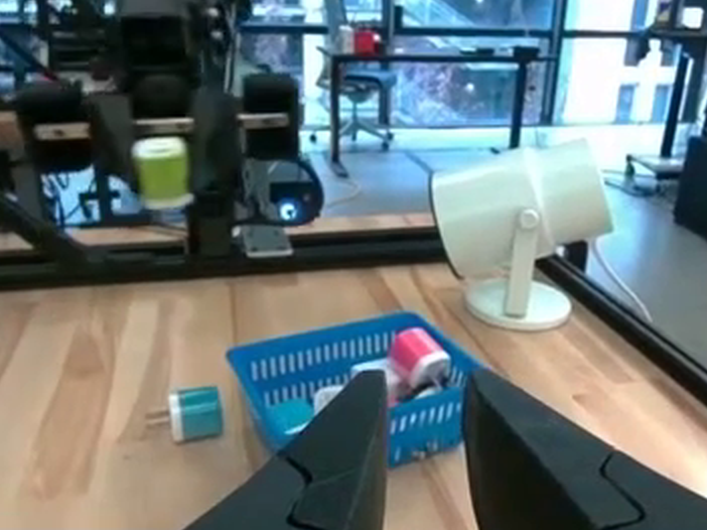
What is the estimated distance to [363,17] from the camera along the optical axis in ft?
13.64

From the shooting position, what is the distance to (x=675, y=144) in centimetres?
395.3

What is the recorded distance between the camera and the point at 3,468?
421 millimetres

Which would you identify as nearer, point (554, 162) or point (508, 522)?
point (508, 522)

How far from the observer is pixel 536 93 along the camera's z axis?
447.8cm

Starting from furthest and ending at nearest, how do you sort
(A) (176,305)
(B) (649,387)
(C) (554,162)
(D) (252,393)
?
(A) (176,305) → (C) (554,162) → (B) (649,387) → (D) (252,393)

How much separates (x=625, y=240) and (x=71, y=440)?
3.15m

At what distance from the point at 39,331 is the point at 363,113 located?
3.87m

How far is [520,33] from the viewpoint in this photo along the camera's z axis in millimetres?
4318

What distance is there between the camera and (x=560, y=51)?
4.39 meters

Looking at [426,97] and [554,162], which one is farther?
[426,97]

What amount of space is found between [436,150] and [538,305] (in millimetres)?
3710

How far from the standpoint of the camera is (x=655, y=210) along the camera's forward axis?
3.66 m

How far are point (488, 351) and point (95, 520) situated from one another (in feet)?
1.11

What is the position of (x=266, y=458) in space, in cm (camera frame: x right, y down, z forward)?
(-5.7, 12.9, 43.4)

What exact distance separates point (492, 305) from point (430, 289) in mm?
81

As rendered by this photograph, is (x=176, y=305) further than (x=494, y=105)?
No

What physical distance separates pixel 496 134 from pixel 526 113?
0.27 meters

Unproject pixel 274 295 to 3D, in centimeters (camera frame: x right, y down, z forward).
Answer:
(-8.0, 3.1, 67.4)

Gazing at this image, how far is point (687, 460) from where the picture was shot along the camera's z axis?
0.44 m

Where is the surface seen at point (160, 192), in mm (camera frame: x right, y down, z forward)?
(-116, -43, 402)

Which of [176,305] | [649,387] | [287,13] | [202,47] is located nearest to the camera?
[202,47]

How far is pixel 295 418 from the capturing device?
429 mm
